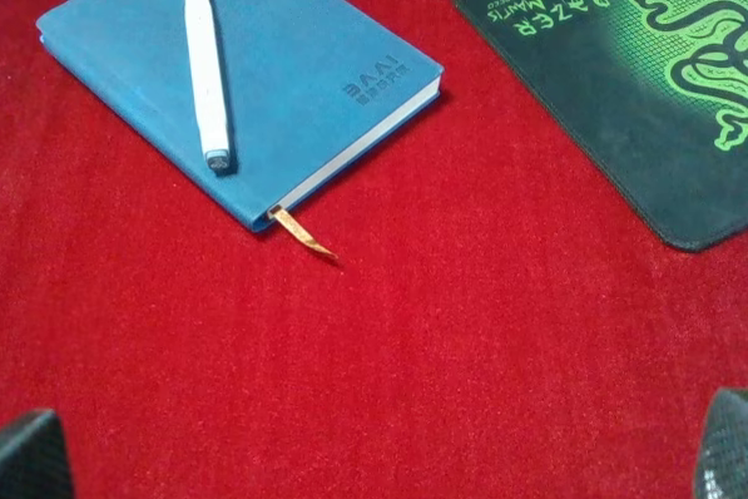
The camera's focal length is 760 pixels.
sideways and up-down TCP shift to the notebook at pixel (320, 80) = left by 0.8in, up by 0.1in
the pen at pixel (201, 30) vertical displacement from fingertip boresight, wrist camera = up by 1.1in
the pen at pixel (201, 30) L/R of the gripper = left
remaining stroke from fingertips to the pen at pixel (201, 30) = 14.9in
